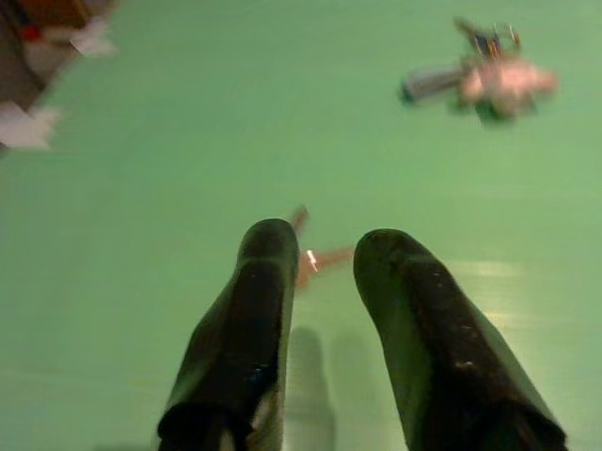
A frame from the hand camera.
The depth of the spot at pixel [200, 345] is 63 mm.
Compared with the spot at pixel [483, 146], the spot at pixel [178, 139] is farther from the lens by 32 mm.
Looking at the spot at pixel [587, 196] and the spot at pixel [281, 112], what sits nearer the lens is the spot at pixel [587, 196].
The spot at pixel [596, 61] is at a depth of 244 mm.
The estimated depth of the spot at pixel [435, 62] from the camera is 261 mm.
